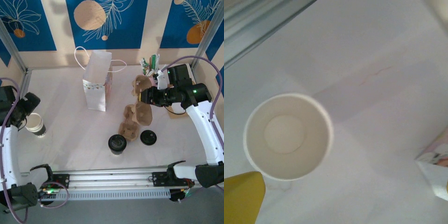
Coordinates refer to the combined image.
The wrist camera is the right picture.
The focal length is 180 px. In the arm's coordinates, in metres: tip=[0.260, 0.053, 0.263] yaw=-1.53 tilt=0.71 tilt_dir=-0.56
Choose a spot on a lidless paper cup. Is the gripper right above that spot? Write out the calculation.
Lidless paper cup: at (288, 136)
Where the gripper would land: (292, 148)
Gap right in the image ≈ -0.008 m
Gap up in the image ≈ 0.021 m
Image right, in the arm's axes = (cos(yaw), sin(yaw)) = (cos(-1.53), sin(-1.53)) = (0.041, -0.999)
Image up, in the arm's axes = (-sin(yaw), cos(yaw)) = (0.999, 0.041)
Move = gap right * image right + gap up * image up = -0.008 * (0.041, -0.999) + 0.021 * (0.999, 0.041) = (0.021, 0.009) m
Goal = tip + move = (0.260, 0.053) + (0.021, 0.009) = (0.281, 0.062) m
Length of the move = sqrt(0.021^2 + 0.009^2) = 0.023 m
Lined up (within 0.02 m)? 0.023 >= 0.02, so no
